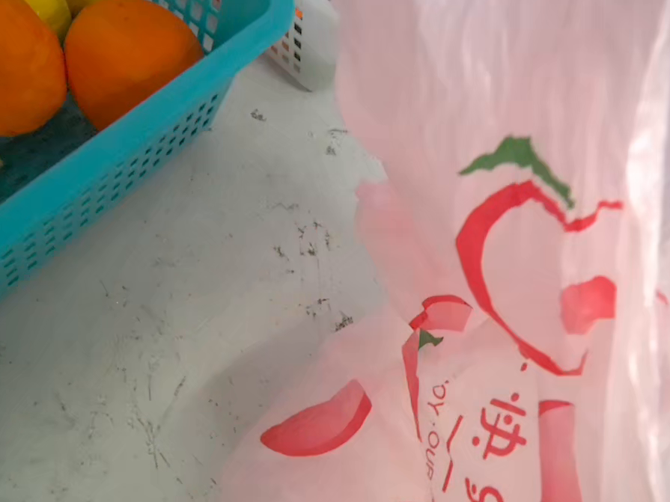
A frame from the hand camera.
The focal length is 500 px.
Report the depth value at pixel 195,470.
About 0.298m.
Give me the range from the camera to pixel 273,260.
About 0.366m.
Find the depth of pixel 153,336.
About 0.328m.
Find the real distance, not the image one, between pixel 144,228 and pixel 153,336.
About 0.066m.
How far away from the viewer does pixel 232,268 sit?
About 0.358m.
What's the distance from my viewpoint to pixel 240,390?
About 0.323m.
